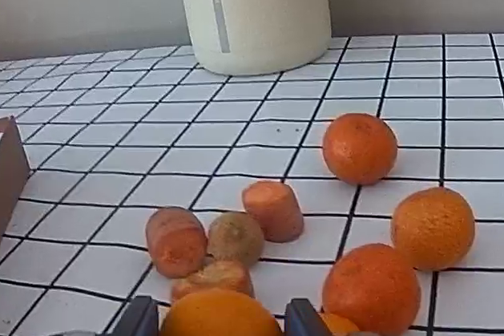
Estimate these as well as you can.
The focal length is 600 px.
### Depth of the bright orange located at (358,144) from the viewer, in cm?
Approx. 32.1 centimeters.

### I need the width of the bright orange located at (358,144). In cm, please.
Approx. 4.2 centimeters.

